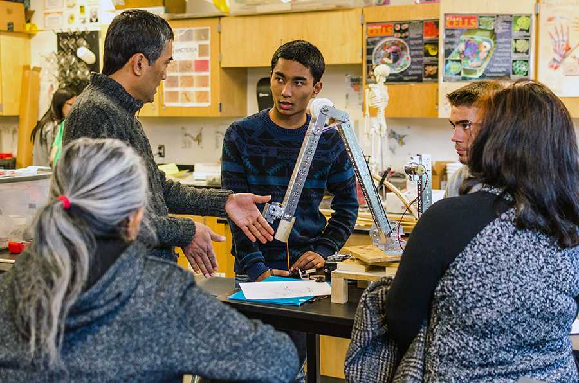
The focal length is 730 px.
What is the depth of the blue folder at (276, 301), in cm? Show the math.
Edge pixels: (236, 290), (315, 297)
Physical size ≈ 22.6 cm
Size in pixels = √((315 - 236)² + (297 - 290)²) = 79 px
Depth = focal length × physical size / size in pixels = 730 × 22.6 / 79 = 208.8 cm
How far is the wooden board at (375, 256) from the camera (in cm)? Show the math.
Edge pixels: (344, 246), (396, 262)
Physical size ≈ 15.7 cm
Size in pixels = √((396 - 344)² + (262 - 246)²) = 54 px
Depth = focal length × physical size / size in pixels = 730 × 15.7 / 54 = 212.2 cm
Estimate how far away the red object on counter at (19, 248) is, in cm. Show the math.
Edge pixels: (8, 244), (28, 244)
Physical size ≈ 8.1 cm
Size in pixels = 28 - 8 = 20 px
Depth = focal length × physical size / size in pixels = 730 × 8.1 / 20 = 295.6 cm
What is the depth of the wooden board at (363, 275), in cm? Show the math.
Edge pixels: (331, 276), (395, 274)
Physical size ≈ 18.2 cm
Size in pixels = √((395 - 331)² + (276 - 274)²) = 64 px
Depth = focal length × physical size / size in pixels = 730 × 18.2 / 64 = 207.6 cm
